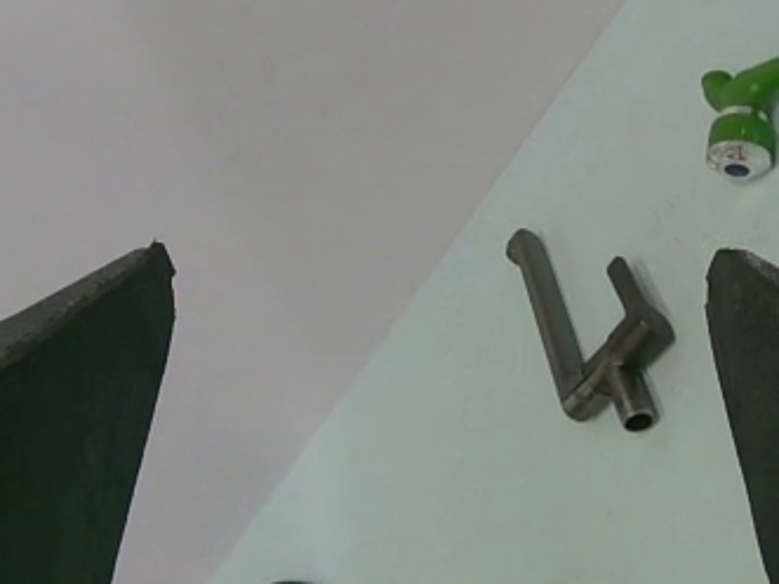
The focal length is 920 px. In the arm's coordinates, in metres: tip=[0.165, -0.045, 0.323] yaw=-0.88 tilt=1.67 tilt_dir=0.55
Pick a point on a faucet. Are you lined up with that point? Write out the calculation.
Faucet: at (610, 375)
Spot straight below the gripper: right of the image
Gap right in the image ≈ -0.248 m
Gap up in the image ≈ 0.246 m
Image right, in the arm's axes = (cos(yaw), sin(yaw)) = (cos(-0.88), sin(-0.88)) = (0.637, -0.771)
Image up, in the arm's axes = (-sin(yaw), cos(yaw)) = (0.771, 0.637)
Move = gap right × image right + gap up × image up = -0.248 × (0.637, -0.771) + 0.246 × (0.771, 0.637) = (0.032, 0.348) m
Target = tip + move = (0.165, -0.045) + (0.032, 0.348) = (0.197, 0.303) m
Length of the move = √(0.032² + 0.348²) = 0.349 m
Lined up (within 0.02 m)? 0.349 ≥ 0.02, so no
